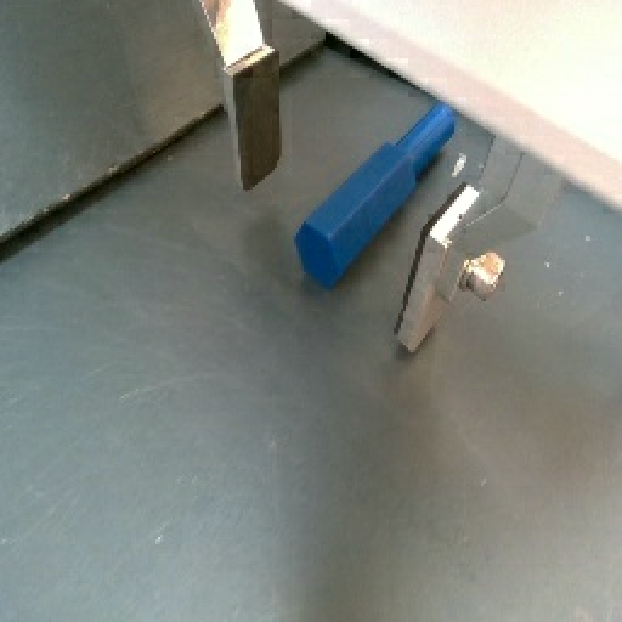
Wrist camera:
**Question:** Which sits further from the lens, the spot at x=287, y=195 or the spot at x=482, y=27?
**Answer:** The spot at x=287, y=195

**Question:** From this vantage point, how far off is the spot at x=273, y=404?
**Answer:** 124 millimetres

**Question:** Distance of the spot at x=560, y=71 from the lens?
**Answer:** 61 millimetres

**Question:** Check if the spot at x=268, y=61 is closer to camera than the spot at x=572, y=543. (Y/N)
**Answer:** N

